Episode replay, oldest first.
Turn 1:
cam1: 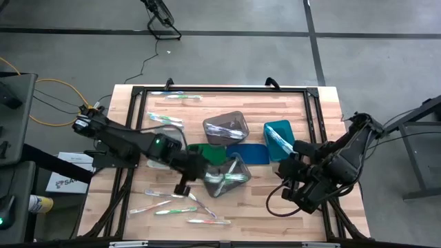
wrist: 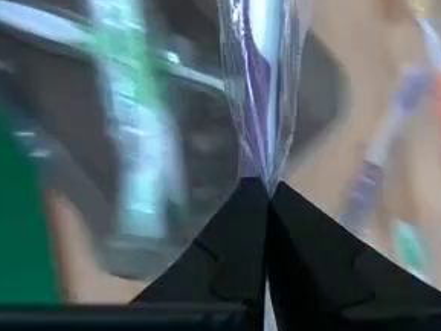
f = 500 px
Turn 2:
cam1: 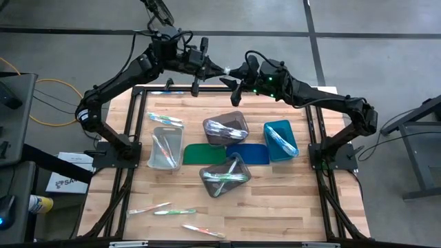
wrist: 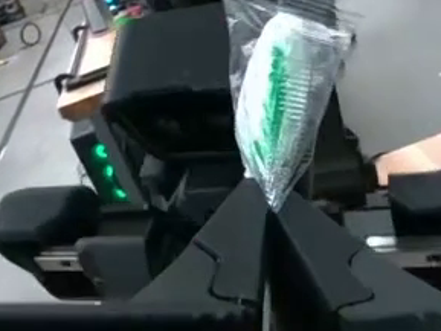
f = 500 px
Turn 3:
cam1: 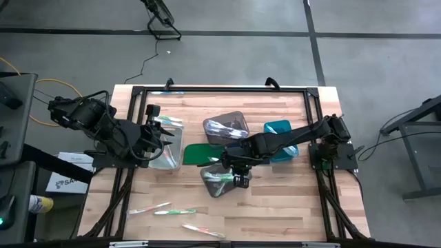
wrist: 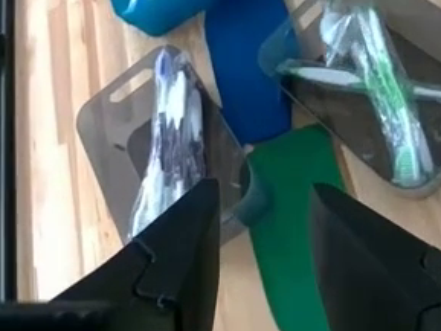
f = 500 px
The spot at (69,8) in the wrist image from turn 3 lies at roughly 27.6 in from the camera.
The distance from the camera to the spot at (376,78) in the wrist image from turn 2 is 120.0 in.
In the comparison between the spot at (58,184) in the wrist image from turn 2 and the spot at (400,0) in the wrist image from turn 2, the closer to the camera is the spot at (58,184) in the wrist image from turn 2.
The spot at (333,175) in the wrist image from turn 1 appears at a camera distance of 12.0 in.
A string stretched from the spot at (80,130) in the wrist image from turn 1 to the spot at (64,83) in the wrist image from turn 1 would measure 1.2 in.
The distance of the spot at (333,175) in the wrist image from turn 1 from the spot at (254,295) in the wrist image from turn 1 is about 9.9 in.
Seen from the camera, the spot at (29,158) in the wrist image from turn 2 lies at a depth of 136.8 in.
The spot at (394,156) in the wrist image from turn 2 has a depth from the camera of 33.8 in.
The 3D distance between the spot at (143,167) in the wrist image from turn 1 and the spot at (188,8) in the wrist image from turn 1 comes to 4.5 in.
